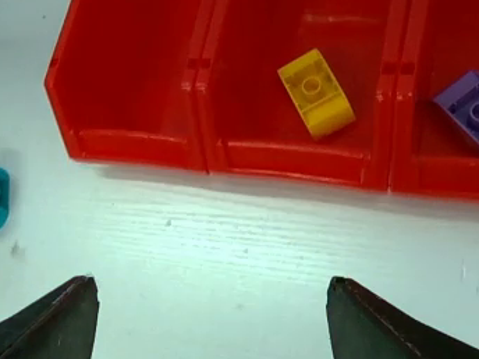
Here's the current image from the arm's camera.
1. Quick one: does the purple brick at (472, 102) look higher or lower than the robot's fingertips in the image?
In the image, the purple brick at (472, 102) appears higher than the robot's fingertips.
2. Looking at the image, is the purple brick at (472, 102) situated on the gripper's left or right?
Pretty sure it's right.
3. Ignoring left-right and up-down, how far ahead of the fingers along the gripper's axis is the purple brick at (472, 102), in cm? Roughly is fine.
It's 19 cm.
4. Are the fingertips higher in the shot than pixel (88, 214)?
No.
